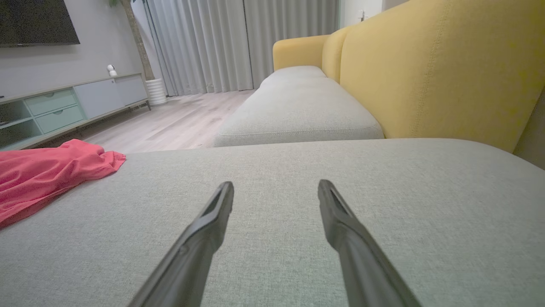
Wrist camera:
> Check whether the distance from the camera to pixel (x=145, y=139) is below 0.8 meters.
[A] No
[B] Yes
A
> Does pixel (x=311, y=200) or pixel (x=464, y=273) sit farther from the camera?
[A] pixel (x=464, y=273)
[B] pixel (x=311, y=200)
B
> Distance, pixel (x=163, y=121) to pixel (x=324, y=263)?
[A] 1.23 meters
[B] 2.55 meters
B
> Pixel (x=148, y=124) is how far from pixel (x=145, y=139)?
[A] 0.56 meters
[B] 0.28 meters
A
> Work out how far pixel (x=277, y=20) is from the camera's viewpoint.
[A] 5.06 meters
[B] 3.20 meters
B
> Can you tell if pixel (x=324, y=263) is closer to the camera than pixel (x=148, y=124)?
[A] Yes
[B] No
A
> What's the distance to pixel (x=163, y=121) from the camera position?
[A] 2.32 meters
[B] 5.63 meters
[C] 3.62 meters
[D] 1.49 meters
A
> How far is pixel (x=277, y=20) located from pixel (x=311, y=200)?
[A] 1.86 meters
[B] 0.45 meters
[C] 3.76 meters
[D] 0.92 meters
C
